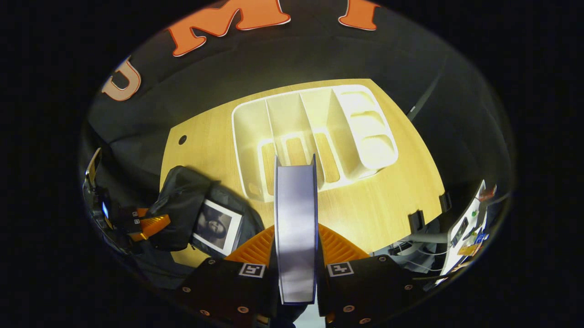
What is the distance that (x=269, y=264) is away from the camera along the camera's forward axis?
2.98 inches

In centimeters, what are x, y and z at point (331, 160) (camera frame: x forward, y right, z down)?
(40.7, 10.7, -2.6)

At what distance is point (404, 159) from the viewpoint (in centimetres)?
37.7

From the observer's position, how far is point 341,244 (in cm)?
9.7

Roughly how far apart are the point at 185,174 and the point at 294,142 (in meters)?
0.388

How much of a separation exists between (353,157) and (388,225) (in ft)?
0.825

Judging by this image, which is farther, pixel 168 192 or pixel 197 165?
pixel 197 165

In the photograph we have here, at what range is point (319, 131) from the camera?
44.2 centimetres

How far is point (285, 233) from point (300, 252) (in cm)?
2.3

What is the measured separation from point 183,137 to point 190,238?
20.08 inches

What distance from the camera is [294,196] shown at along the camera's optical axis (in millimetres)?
122

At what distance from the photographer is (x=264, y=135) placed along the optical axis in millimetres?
436

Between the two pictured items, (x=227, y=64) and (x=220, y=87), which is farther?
(x=220, y=87)

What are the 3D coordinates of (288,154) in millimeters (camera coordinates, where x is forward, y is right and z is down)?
(432, -15, -48)

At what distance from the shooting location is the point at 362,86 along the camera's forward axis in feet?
0.926

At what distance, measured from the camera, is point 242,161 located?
0.316 meters

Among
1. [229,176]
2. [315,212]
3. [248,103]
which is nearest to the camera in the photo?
[315,212]

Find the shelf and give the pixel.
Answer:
(315, 136)
